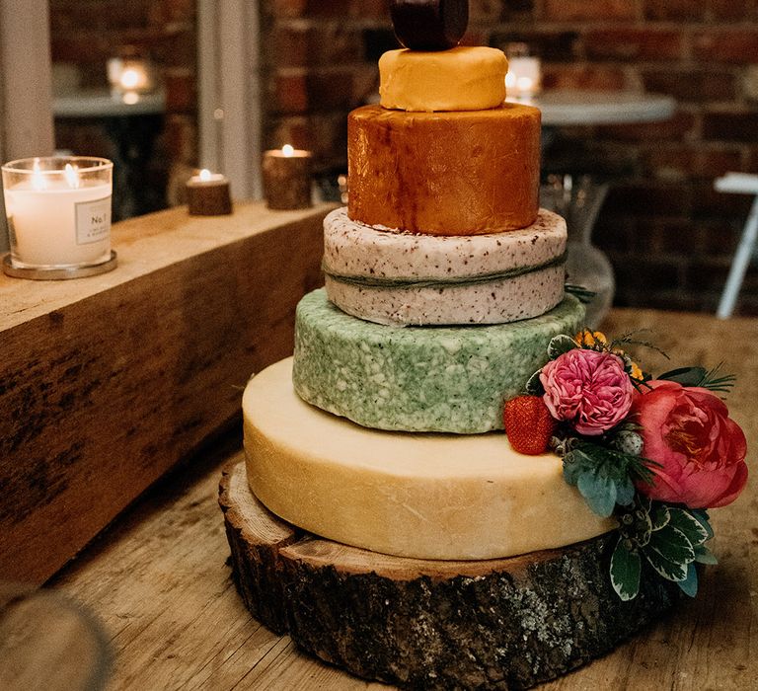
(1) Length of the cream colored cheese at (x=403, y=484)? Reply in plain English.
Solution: Judging from the image, the cream colored cheese at (x=403, y=484) is about 10.6 inches long.
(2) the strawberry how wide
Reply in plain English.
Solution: A grasp on the strawberry requires a jaw opening of about 1.4 inches.
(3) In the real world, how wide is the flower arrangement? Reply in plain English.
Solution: The flower arrangement is roughly 5.4 inches across.
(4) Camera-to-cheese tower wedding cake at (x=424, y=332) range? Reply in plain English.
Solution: The distance from the camera to the cheese tower wedding cake at (x=424, y=332) is 43.1 inches.
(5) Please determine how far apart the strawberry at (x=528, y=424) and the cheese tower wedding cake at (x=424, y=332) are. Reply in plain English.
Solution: The direct distance between the strawberry at (x=528, y=424) and the cheese tower wedding cake at (x=424, y=332) works out to 4.0 inches.
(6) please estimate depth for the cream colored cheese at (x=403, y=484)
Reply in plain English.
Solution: The z-distance from the camera to the cream colored cheese at (x=403, y=484) is 41.3 inches.
